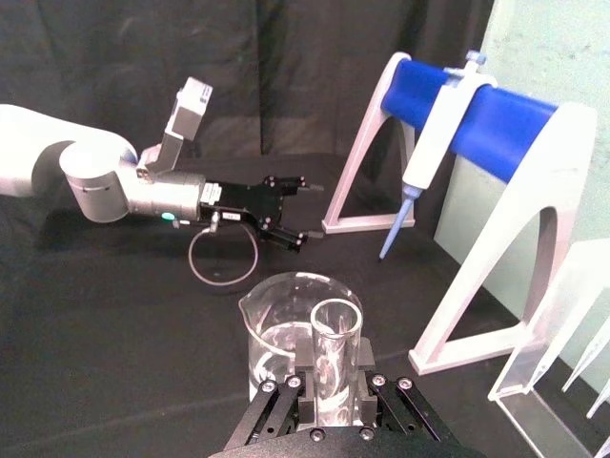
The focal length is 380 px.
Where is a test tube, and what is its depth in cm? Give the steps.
Location: (335, 317)
Endpoints: (314, 362), (356, 362)
Size in the image = 356 - 314 = 42 px
True size ≈ 1.6 cm
Distance = focal length × true size / size in the image = 380 × 1.6 / 42 = 14.5 cm
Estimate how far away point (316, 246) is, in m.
0.585
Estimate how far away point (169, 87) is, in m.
0.757
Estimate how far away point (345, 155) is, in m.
0.932
